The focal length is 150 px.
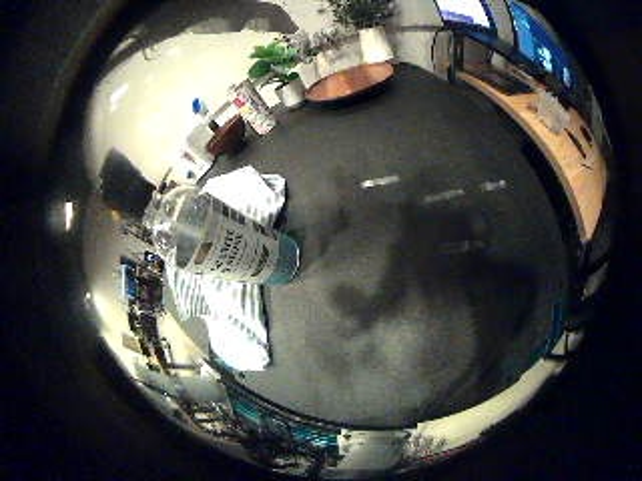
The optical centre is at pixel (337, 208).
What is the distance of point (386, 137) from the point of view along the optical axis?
239mm

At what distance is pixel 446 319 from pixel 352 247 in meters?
0.128

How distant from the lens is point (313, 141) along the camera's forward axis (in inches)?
12.05

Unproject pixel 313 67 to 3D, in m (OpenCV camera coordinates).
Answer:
(-0.102, -0.515, 0.439)

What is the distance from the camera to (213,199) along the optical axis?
0.100m

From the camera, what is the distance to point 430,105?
0.247m

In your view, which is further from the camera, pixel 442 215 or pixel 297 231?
pixel 297 231

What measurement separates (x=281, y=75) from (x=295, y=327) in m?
0.548

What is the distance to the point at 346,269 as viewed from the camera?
160 mm

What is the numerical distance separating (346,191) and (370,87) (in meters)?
0.258

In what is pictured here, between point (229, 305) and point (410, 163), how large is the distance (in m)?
0.311

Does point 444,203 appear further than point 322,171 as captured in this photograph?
No

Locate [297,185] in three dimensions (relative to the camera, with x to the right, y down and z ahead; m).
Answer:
(-0.074, -0.031, 0.254)

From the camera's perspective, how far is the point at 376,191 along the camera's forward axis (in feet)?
0.643

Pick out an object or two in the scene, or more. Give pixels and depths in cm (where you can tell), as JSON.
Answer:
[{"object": "wooden desk", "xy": [572, 151]}, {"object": "spray bottle", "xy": [217, 235], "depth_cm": 8.9}, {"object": "round wooden table", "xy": [352, 81], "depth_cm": 34.5}, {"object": "striped white cloth", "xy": [237, 311], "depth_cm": 14.0}]

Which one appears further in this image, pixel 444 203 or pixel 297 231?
pixel 297 231

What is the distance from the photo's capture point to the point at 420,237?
0.149 metres

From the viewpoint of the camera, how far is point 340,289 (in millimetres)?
151
